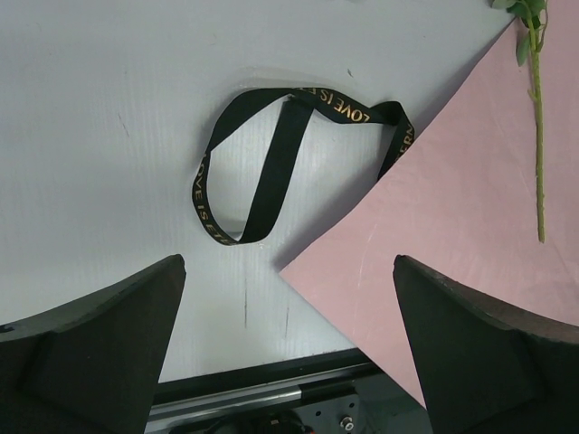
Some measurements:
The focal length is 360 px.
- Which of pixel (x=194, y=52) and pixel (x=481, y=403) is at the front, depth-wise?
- Of pixel (x=194, y=52) and pixel (x=481, y=403), nearest the camera position is pixel (x=481, y=403).
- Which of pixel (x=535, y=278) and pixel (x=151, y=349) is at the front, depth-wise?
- Of pixel (x=535, y=278) and pixel (x=151, y=349), nearest the camera position is pixel (x=151, y=349).
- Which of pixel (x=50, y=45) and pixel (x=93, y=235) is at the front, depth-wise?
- Of pixel (x=50, y=45) and pixel (x=93, y=235), nearest the camera position is pixel (x=50, y=45).
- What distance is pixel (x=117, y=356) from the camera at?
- The camera's distance to pixel (x=117, y=356) comes out to 0.090 meters.
